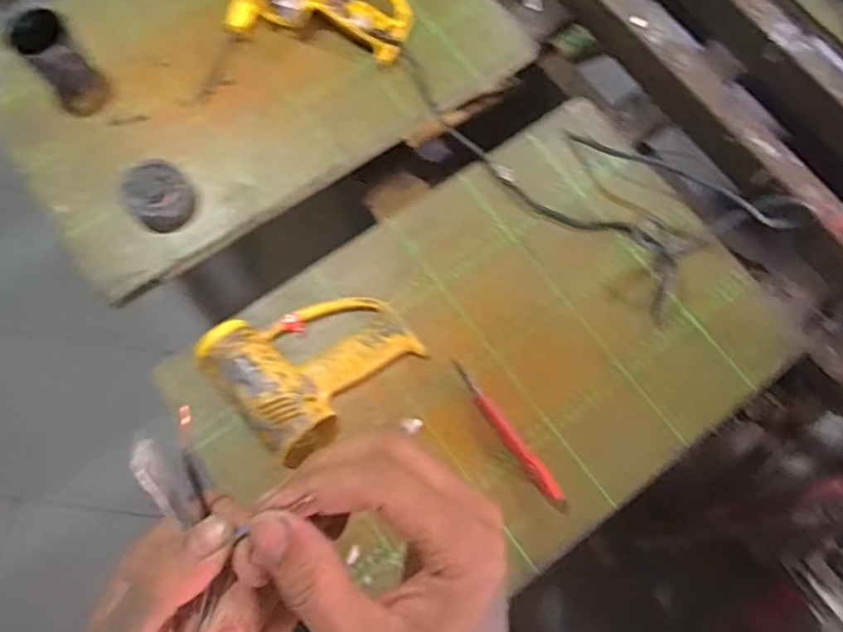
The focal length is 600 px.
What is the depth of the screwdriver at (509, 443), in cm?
61.2
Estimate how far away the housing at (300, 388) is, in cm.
62.4
